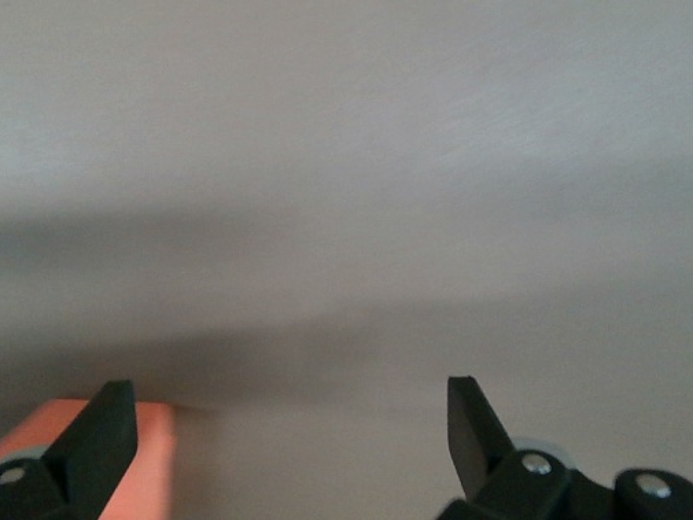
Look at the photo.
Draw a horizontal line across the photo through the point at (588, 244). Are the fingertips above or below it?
below
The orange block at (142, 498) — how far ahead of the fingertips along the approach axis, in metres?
0.076 metres
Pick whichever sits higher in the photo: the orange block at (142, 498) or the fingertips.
the fingertips
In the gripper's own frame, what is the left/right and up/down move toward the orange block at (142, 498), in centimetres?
7.6 centimetres left / 9.4 centimetres down
